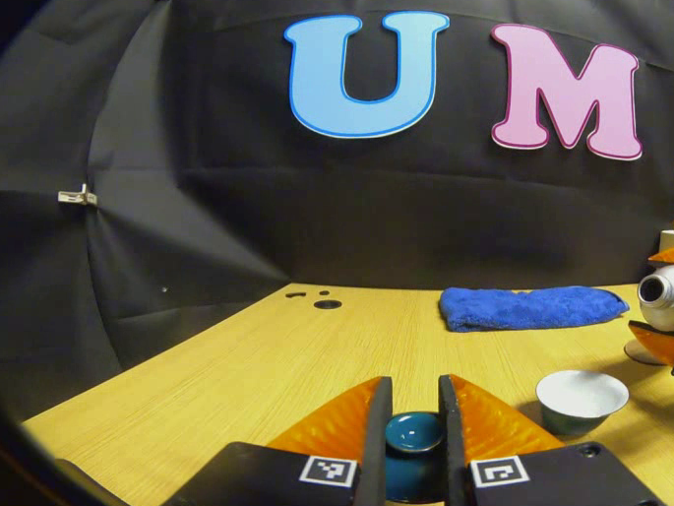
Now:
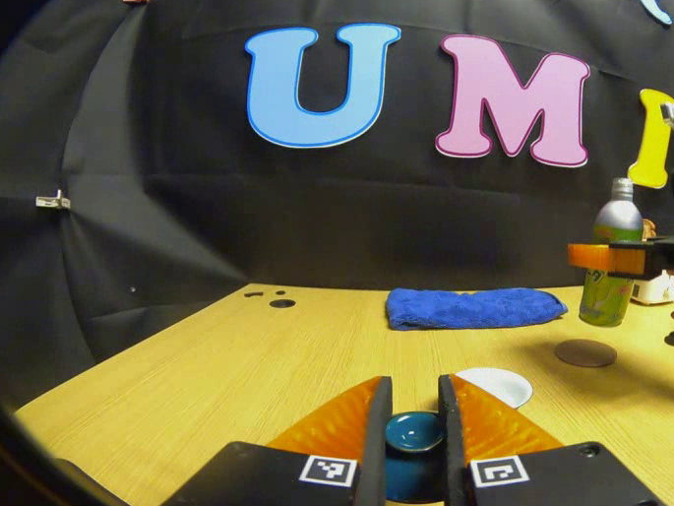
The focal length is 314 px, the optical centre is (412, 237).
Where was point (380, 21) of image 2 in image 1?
[426, 9]
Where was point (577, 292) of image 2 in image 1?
[635, 290]
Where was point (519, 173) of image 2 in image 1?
[576, 166]
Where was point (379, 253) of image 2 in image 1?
[433, 250]
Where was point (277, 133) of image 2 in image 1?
[324, 123]
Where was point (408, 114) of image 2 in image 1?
[461, 104]
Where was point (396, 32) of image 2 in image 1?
[444, 20]
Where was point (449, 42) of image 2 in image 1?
[499, 31]
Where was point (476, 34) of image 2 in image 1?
[525, 24]
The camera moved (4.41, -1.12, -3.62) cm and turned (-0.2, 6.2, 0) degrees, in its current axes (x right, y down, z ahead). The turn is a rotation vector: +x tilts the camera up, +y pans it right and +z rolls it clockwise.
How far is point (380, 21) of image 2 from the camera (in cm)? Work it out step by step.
Match in image 1: (426, 9)
Lens distortion: too large to triangulate
Depth ≈ 52.8 cm
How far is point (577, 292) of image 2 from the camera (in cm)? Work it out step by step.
Match in image 1: (635, 290)
Lens distortion: too large to triangulate
Depth ≈ 68.5 cm
